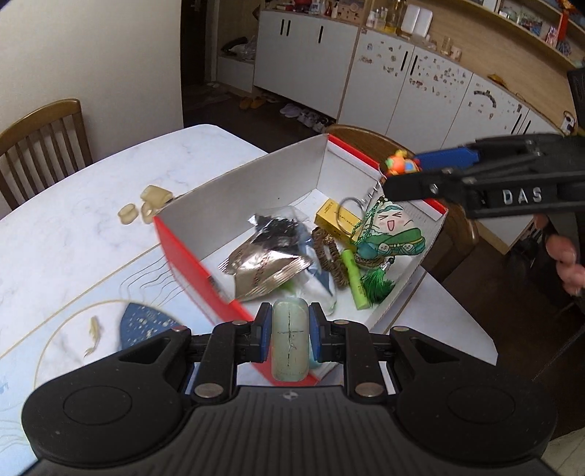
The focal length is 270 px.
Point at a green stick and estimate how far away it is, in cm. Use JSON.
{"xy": [355, 282], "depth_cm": 33.4}
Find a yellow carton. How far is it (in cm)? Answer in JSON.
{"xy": [333, 216], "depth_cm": 34.7}
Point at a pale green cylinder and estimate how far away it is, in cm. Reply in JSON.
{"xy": [291, 341], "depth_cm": 13.4}
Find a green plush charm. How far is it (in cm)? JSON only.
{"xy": [391, 234], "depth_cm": 29.5}
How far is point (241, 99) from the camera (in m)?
2.509
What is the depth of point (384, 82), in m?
1.574
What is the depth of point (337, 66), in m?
1.720
